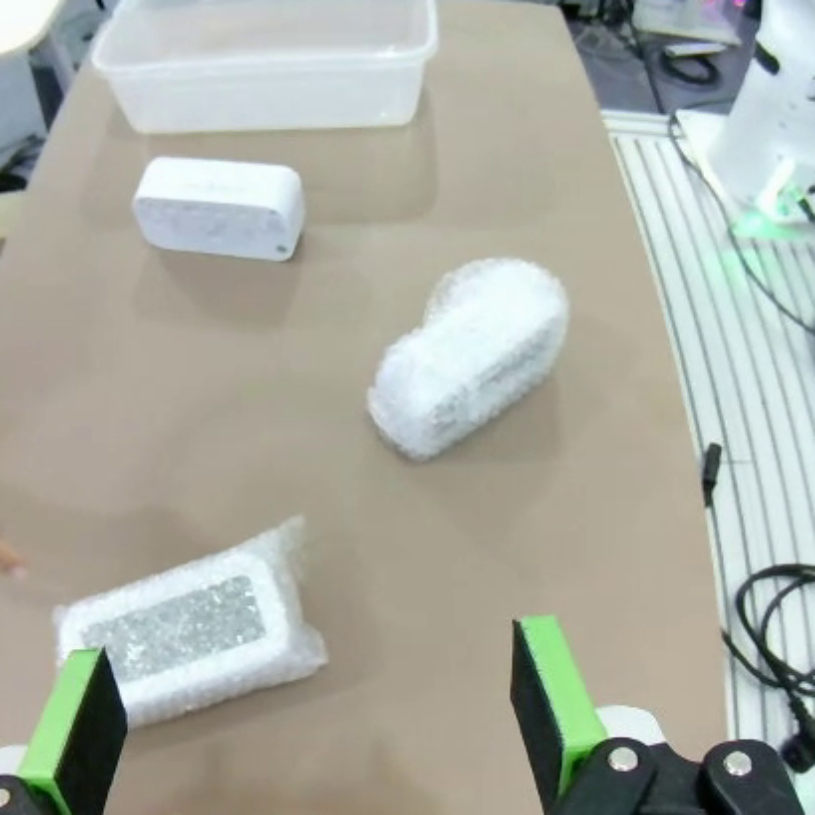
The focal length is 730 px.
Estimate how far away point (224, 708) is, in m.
0.446
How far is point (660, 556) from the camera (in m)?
0.465
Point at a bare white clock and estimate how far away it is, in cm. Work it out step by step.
Pixel: (222, 208)
Opposite edges: (135, 198), (303, 216)
Size in pixels = sqrt((303 - 135)^2 + (216 - 198)^2) = 169 px
Real size ≈ 13.9 cm
Depth = focal length * real size / size in pixels = 730 * 13.9 / 169 = 60.0 cm
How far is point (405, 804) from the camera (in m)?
0.410
